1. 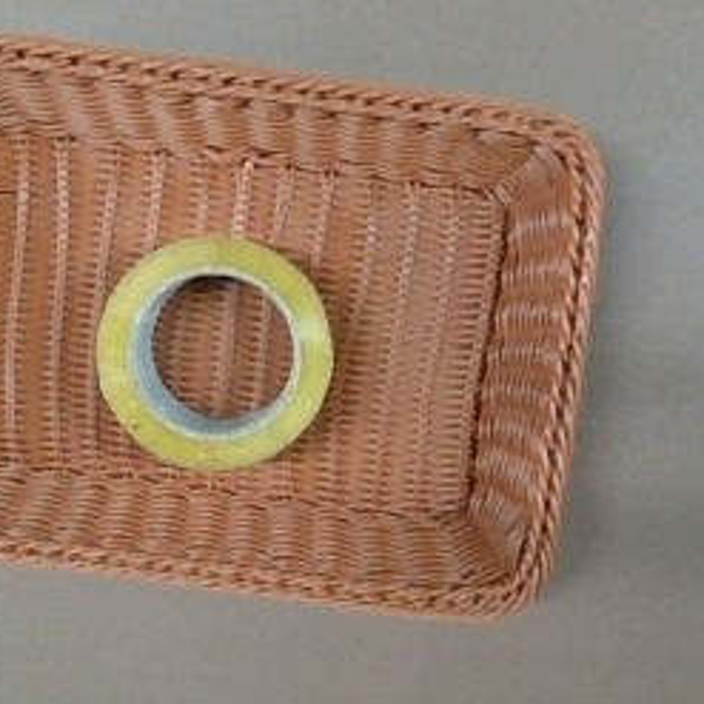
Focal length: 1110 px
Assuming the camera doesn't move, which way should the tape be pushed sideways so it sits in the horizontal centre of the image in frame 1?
Right.
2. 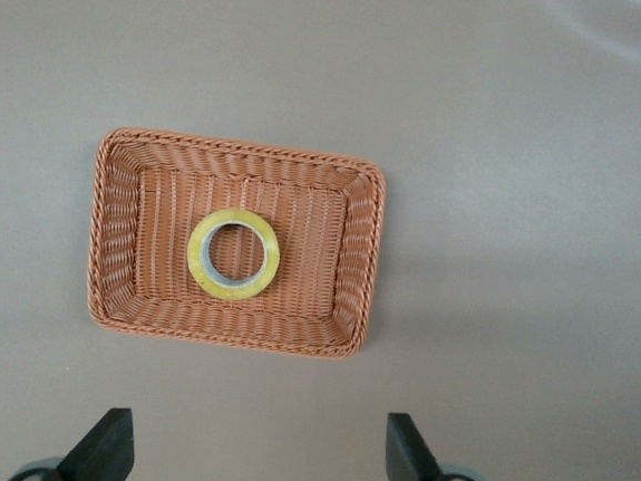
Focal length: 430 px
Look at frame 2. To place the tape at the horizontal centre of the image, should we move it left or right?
Right.
